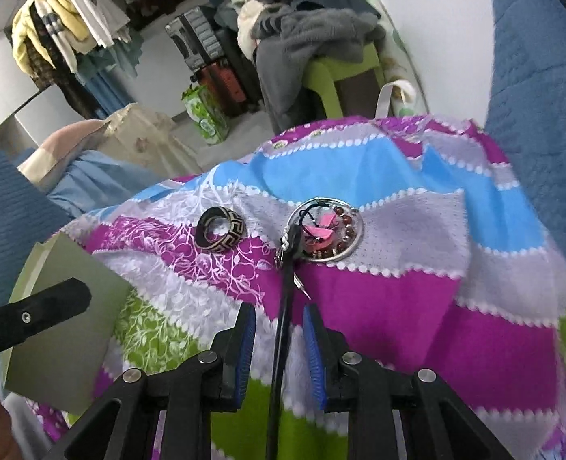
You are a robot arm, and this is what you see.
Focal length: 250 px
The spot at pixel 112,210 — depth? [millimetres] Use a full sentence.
In this image, the depth of the spot at pixel 112,210 is roughly 387 mm.

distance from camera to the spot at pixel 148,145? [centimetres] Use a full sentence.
In camera coordinates, the spot at pixel 148,145 has a depth of 70.8 cm.

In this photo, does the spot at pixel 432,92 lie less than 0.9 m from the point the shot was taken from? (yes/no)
yes

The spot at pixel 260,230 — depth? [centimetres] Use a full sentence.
In camera coordinates, the spot at pixel 260,230 has a depth of 21.2 cm.

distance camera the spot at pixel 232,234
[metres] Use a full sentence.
In camera coordinates, the spot at pixel 232,234 has a depth of 0.227 m.

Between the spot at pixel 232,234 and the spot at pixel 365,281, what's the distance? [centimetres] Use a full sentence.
The distance from the spot at pixel 232,234 to the spot at pixel 365,281 is 12.5 cm.

